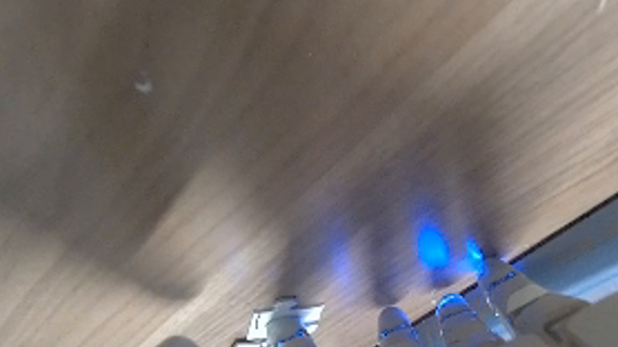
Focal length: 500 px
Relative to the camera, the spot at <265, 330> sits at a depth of 21.9 cm.
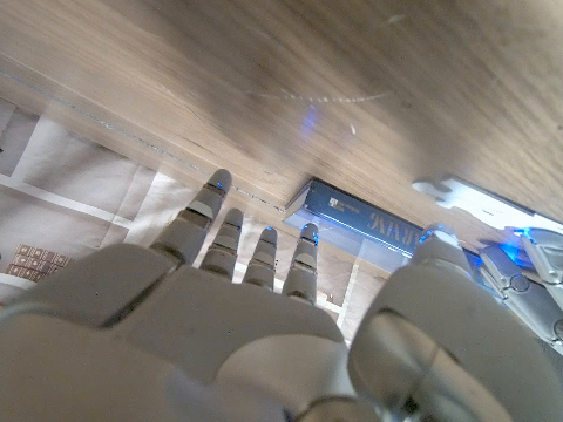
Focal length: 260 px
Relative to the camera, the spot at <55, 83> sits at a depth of 26.4 cm.
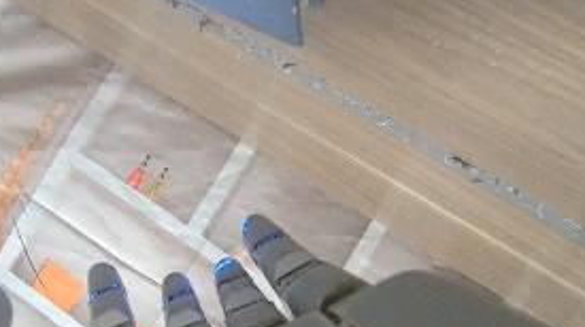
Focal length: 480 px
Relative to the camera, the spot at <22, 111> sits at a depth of 54.3 cm.
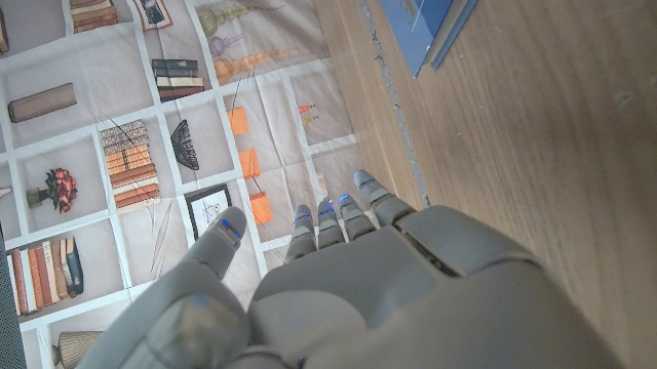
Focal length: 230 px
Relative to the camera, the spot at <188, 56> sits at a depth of 54.1 cm.
